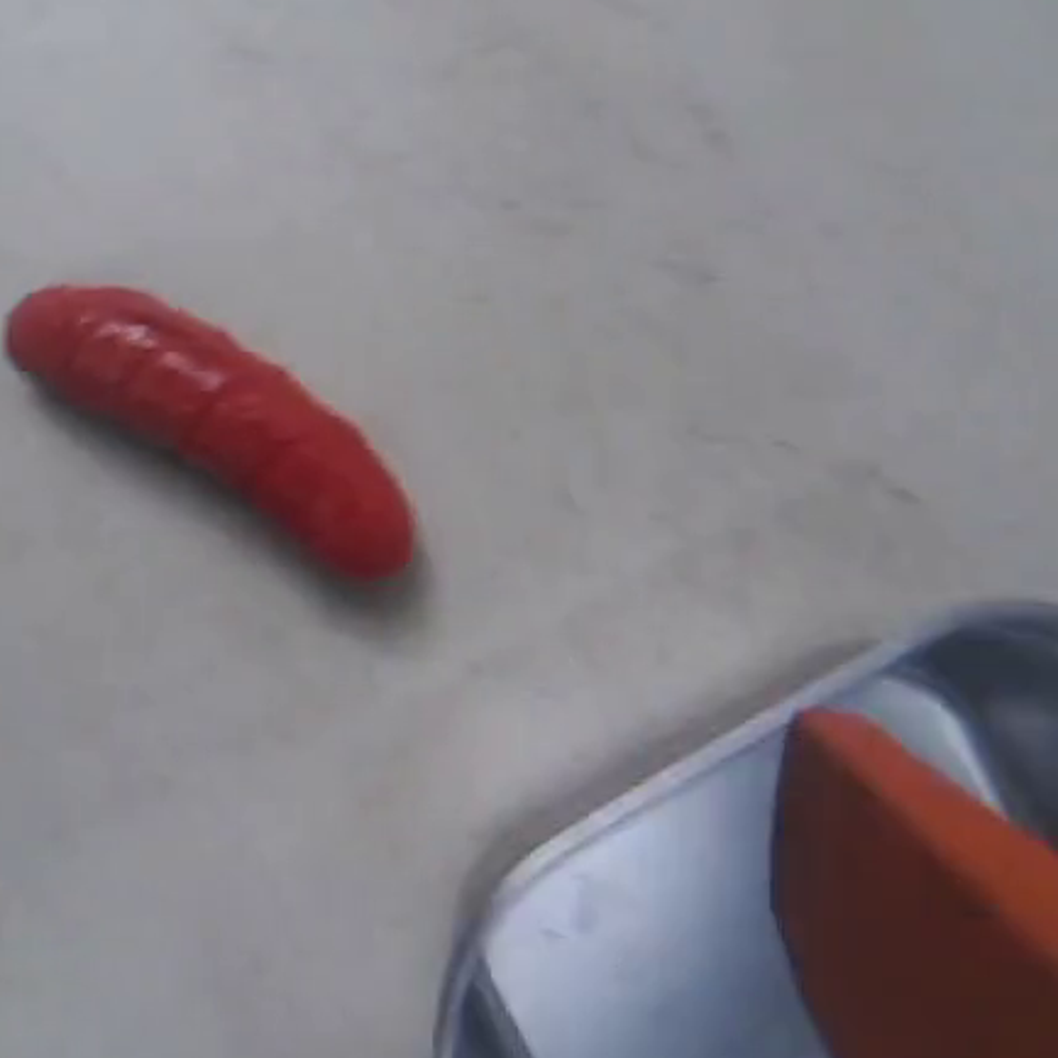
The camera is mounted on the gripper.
### Were the photo reflected across its horizontal midline, where would the sausage end up, left or right?
Left.

### Which side of centre would the sausage appear on in a copy of this photo wrongly mirrored left-to-right once, right or left?
Right.

